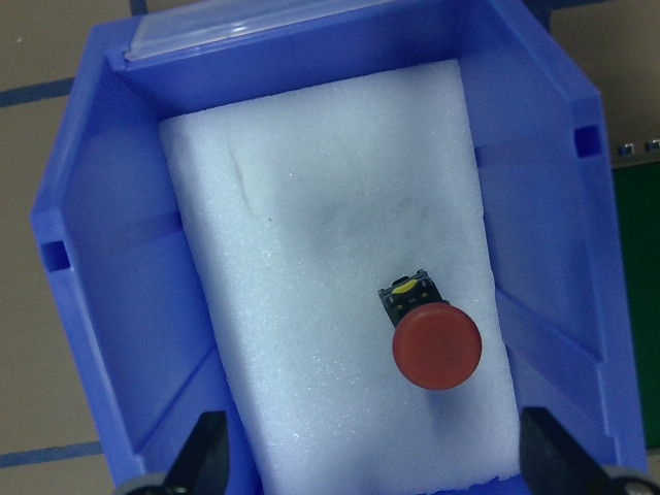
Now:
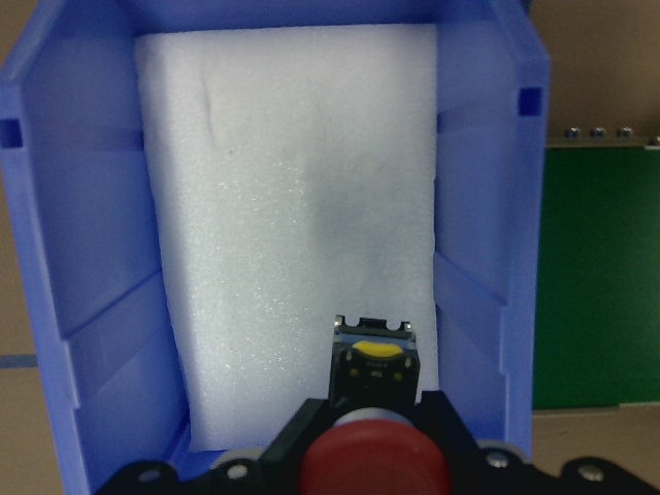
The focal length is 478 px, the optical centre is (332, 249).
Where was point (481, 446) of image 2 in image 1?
on the gripper
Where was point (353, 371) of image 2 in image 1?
moved
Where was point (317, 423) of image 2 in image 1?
on the gripper
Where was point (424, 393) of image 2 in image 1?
on the gripper
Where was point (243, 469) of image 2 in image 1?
on the gripper
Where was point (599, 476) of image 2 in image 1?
on the gripper
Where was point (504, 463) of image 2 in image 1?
on the gripper
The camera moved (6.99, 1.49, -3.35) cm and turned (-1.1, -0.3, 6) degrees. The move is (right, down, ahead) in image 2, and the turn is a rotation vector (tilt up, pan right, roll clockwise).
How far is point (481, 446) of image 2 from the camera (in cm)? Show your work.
Match in image 1: it moves with the camera, so can't triangulate
Depth by eye ≈ 11.9 cm
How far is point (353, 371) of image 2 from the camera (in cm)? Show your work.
Match in image 1: it moved, so can't triangulate
Depth by eye ≈ 15.8 cm
